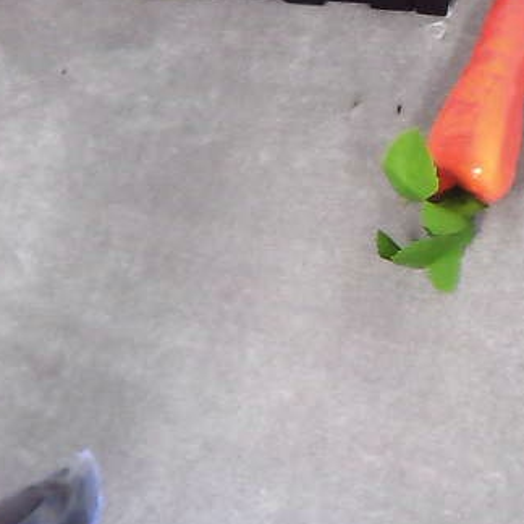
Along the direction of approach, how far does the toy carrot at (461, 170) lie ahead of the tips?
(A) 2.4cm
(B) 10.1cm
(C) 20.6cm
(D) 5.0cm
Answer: C
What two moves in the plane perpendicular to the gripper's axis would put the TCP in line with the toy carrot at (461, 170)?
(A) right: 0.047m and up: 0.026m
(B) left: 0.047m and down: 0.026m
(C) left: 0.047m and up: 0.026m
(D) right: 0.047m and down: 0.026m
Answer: A
